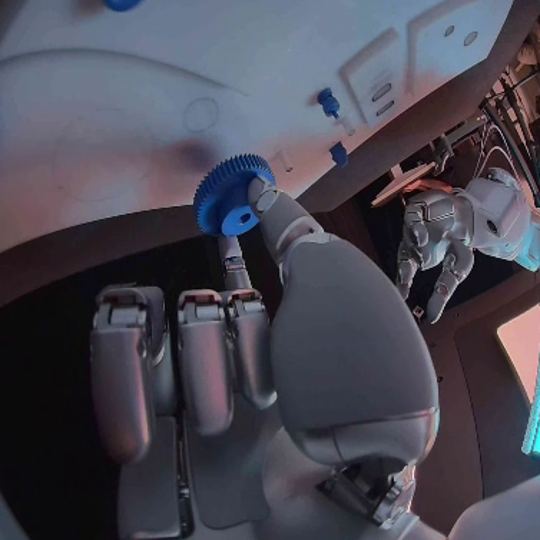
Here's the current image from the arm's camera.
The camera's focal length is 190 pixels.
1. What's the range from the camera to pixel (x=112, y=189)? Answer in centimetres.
10.4
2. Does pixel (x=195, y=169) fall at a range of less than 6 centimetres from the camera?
nope
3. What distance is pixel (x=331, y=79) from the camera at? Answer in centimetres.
11.9
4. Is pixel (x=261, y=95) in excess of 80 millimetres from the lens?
yep
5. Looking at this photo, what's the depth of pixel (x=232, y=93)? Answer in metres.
0.100
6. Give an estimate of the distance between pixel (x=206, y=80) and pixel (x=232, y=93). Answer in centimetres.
2.1
